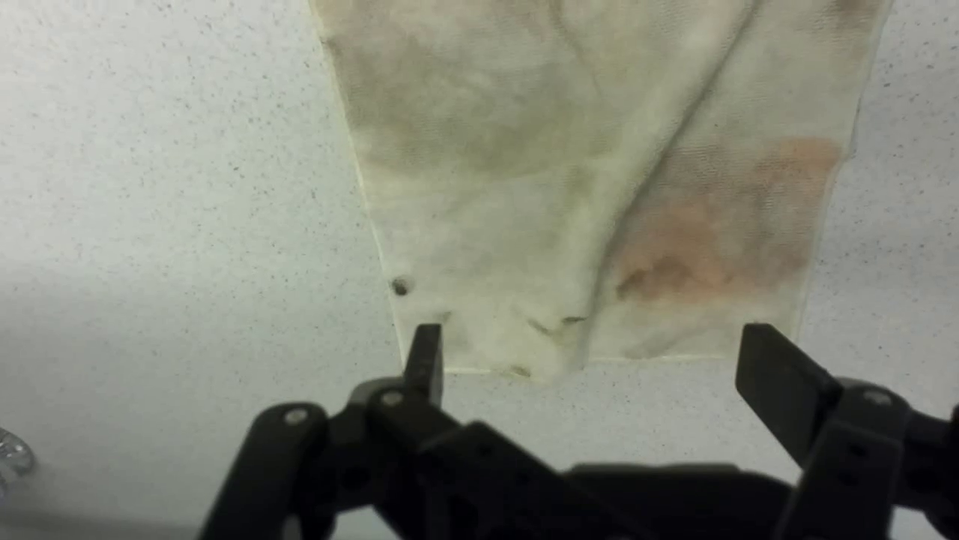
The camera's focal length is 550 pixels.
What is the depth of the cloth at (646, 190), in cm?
33.2
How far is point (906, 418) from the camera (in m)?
0.109
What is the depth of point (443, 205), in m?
0.356
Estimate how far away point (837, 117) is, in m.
0.300
